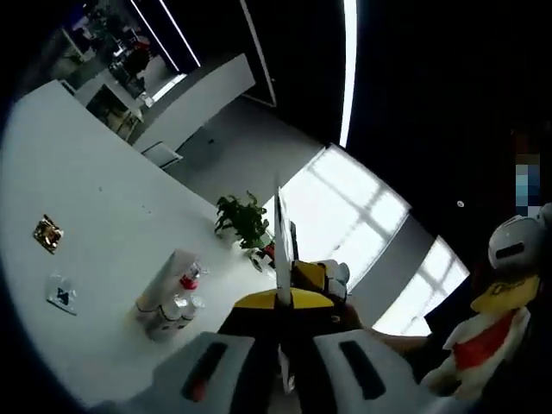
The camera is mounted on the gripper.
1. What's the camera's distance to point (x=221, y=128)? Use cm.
333
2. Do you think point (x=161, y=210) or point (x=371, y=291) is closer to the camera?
point (x=161, y=210)
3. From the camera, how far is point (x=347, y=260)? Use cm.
233
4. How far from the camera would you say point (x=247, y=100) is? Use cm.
354
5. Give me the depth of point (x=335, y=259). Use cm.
237
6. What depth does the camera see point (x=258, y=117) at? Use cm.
331
